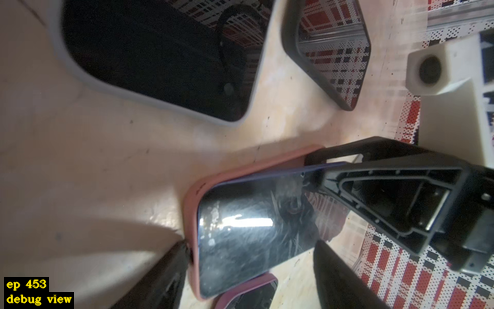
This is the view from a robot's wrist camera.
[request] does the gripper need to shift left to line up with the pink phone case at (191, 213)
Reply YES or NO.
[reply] YES.
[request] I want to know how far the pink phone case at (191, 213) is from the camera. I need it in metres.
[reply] 0.086 m.
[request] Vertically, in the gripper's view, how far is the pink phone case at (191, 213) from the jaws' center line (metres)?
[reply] Up by 0.024 m.
